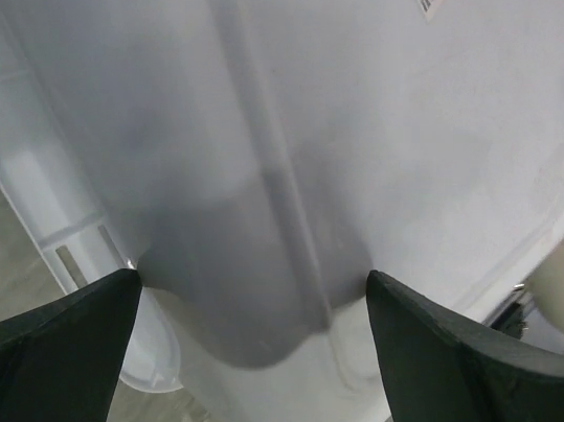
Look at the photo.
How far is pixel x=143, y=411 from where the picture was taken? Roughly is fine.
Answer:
Approx. 27 cm
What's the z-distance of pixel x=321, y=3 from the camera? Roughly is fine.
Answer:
Approx. 12 cm
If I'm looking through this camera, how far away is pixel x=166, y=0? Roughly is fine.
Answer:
Approx. 9 cm
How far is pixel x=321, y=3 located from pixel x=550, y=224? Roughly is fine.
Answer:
Approx. 20 cm
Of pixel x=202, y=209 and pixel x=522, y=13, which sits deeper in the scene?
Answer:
Pixel x=522, y=13
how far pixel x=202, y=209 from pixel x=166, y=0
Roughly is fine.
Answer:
Approx. 5 cm
